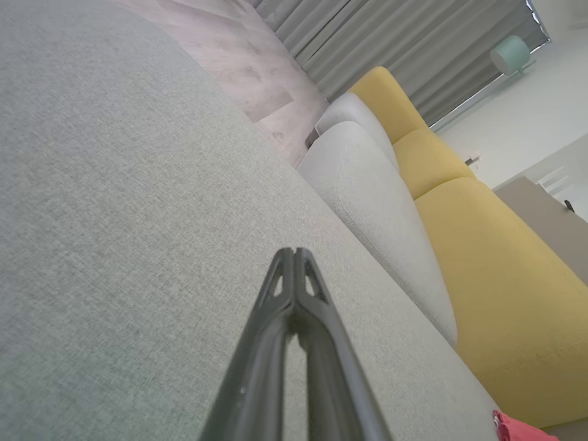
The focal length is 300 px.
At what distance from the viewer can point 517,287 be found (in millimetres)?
828

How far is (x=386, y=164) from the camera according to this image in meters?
1.283

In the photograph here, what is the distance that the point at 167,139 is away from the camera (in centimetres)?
23.3

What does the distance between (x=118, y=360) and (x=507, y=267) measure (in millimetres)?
1075

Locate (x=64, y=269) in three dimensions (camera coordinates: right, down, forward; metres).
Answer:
(-0.103, 0.022, 0.129)

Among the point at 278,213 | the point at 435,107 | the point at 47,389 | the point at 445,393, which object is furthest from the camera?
the point at 435,107

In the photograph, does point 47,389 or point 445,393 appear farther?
point 445,393

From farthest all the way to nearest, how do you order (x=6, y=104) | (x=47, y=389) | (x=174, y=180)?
(x=174, y=180)
(x=6, y=104)
(x=47, y=389)

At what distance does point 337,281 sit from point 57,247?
23.2cm

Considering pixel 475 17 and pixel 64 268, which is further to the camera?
pixel 475 17

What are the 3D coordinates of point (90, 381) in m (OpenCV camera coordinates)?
(-0.082, 0.066, 0.115)

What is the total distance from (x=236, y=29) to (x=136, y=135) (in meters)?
2.297

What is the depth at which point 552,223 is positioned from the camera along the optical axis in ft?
4.269

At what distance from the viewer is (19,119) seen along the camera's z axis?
0.154 m

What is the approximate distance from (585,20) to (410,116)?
6.029 ft

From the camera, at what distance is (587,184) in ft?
5.356

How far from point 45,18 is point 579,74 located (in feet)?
9.707

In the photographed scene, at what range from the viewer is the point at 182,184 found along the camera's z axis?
215 mm

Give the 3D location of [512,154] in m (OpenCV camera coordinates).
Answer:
(1.377, -0.421, 1.880)

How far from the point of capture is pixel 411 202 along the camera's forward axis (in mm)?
1284

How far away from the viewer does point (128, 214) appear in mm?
169

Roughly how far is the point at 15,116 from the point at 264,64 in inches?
88.43

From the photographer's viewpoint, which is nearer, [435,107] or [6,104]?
[6,104]
